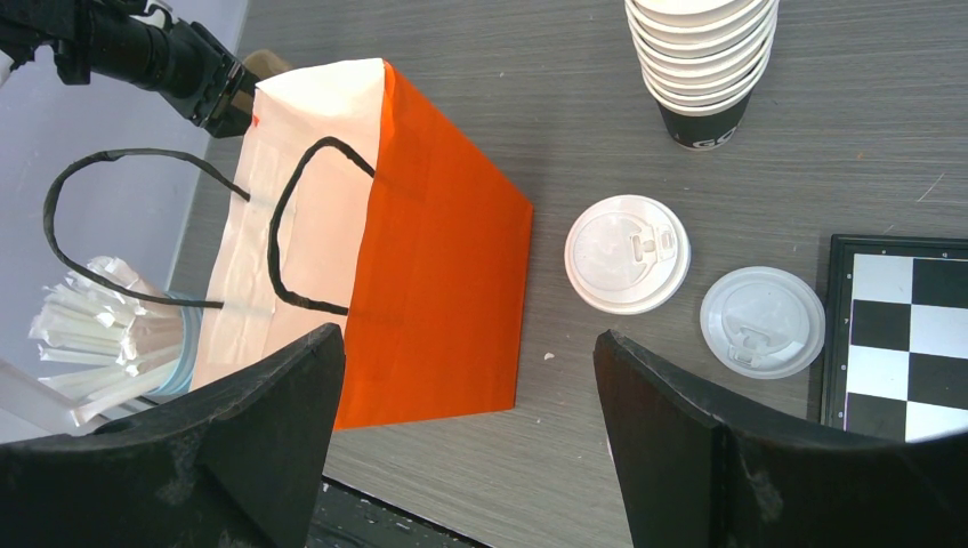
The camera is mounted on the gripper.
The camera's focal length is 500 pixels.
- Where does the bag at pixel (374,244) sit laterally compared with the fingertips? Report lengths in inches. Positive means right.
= -2.1
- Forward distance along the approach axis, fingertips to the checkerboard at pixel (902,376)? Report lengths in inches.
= 3.6
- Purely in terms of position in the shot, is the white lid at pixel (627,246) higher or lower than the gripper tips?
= higher
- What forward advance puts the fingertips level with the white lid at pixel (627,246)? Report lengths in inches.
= 6.6
